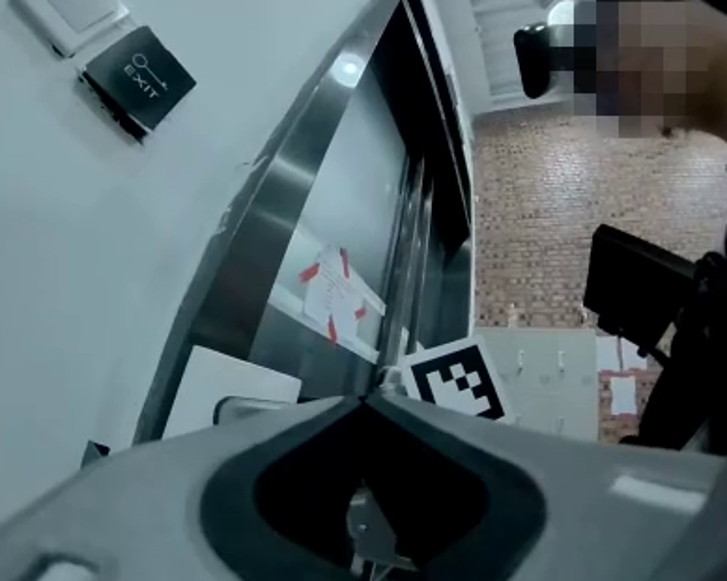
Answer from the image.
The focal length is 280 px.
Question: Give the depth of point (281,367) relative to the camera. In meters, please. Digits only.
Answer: 0.656

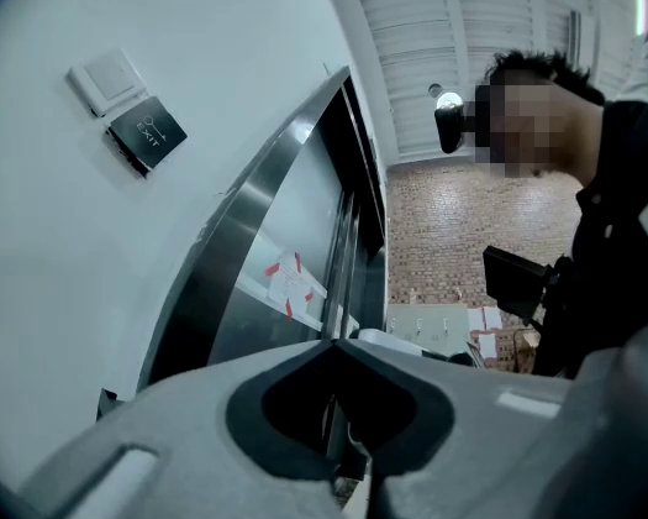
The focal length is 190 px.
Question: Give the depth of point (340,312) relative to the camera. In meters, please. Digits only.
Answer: 1.310

